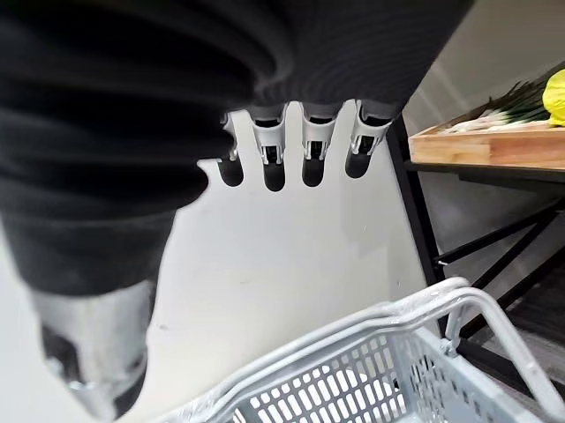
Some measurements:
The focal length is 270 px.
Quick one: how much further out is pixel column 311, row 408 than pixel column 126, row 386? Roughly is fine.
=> approximately 12 inches
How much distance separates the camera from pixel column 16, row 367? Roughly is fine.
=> approximately 21 inches
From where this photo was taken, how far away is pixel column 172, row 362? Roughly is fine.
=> approximately 24 inches
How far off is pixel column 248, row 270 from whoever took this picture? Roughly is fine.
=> approximately 26 inches
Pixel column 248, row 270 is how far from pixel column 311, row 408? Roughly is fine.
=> approximately 13 inches
